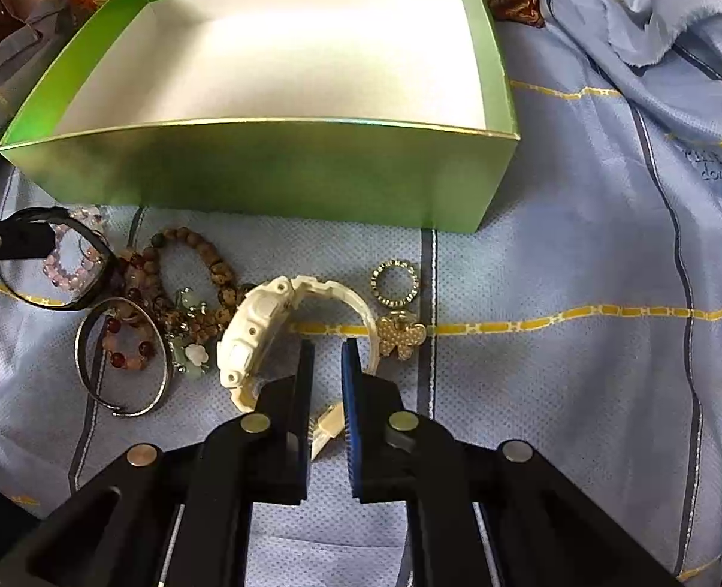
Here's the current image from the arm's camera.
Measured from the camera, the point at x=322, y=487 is 5.5 inches away.
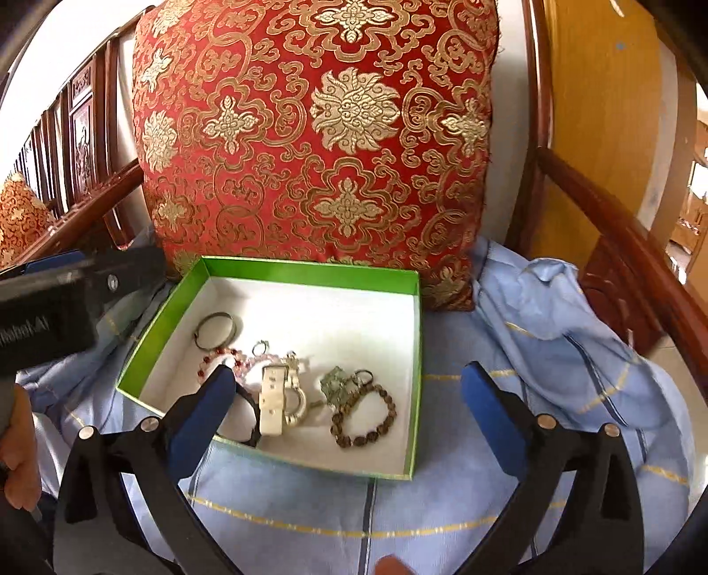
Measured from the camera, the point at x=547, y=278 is 12.4 inches away.
